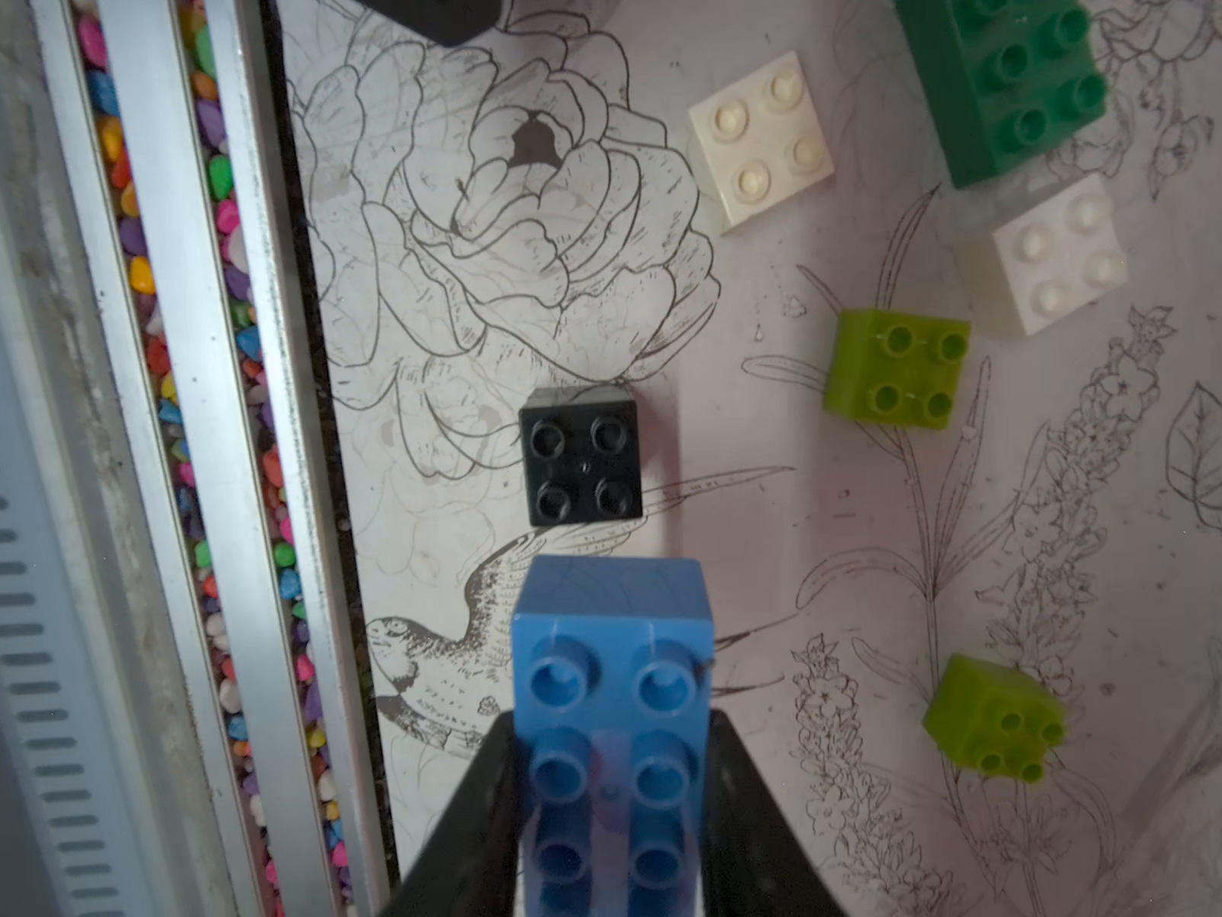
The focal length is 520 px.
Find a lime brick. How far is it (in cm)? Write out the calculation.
Position in the image: (997, 720)
Endpoints: (975, 770), (1018, 671)
Size in the image = √((1018 − 975)² + (770 − 671)²) = 108 px
Real size ≈ 3.8 cm
Distance = focal length × real size ÷ size in the image = 520 × 3.8 ÷ 108 = 18.3 cm
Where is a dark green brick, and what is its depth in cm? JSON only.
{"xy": [1001, 55], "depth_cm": 13.6}
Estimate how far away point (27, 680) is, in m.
0.19
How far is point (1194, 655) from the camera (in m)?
0.20
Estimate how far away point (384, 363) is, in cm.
17.0
